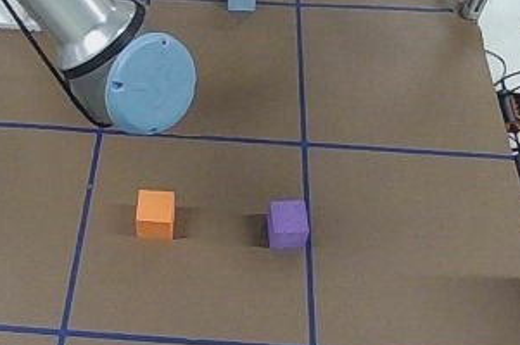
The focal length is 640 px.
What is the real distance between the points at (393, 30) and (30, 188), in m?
0.852
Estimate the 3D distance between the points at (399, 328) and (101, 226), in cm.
52.7
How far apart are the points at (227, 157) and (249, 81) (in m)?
0.199
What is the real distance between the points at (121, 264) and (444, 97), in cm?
73.8
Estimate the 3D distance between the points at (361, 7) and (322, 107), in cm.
32.2
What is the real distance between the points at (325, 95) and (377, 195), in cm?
24.8
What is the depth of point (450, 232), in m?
1.120
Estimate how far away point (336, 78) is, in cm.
132.8
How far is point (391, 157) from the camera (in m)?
1.216
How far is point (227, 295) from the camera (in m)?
1.055
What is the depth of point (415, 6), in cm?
145.6
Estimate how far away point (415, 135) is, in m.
1.246
